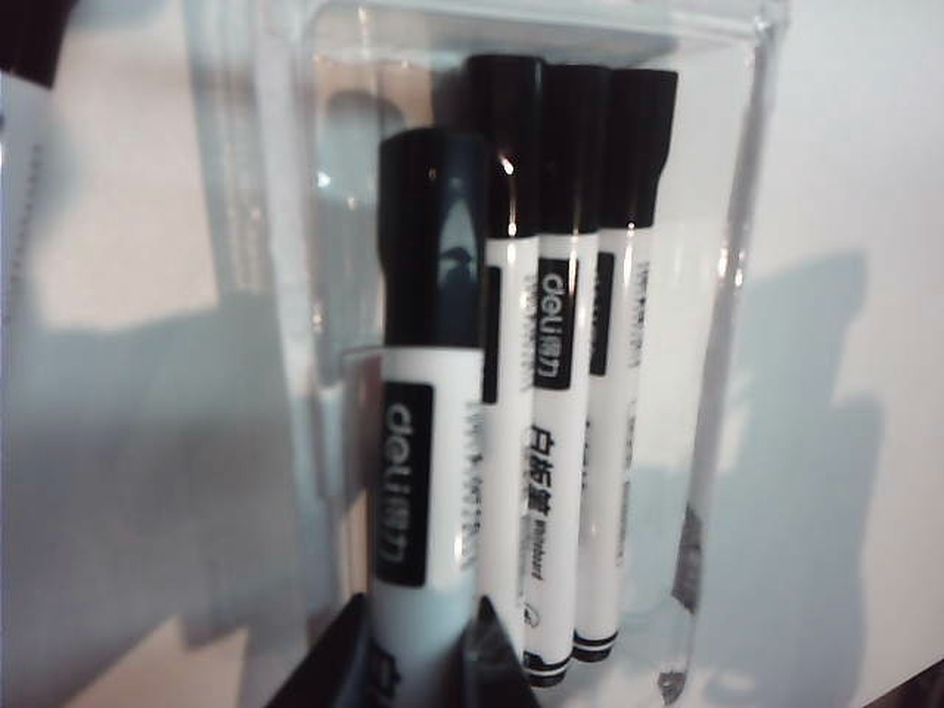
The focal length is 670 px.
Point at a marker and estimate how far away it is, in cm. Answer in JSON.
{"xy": [575, 89], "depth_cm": 12.2}
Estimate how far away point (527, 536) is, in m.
0.152
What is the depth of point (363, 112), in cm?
11.8
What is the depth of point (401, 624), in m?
0.091
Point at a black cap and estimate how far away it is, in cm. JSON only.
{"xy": [640, 109], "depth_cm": 13.2}
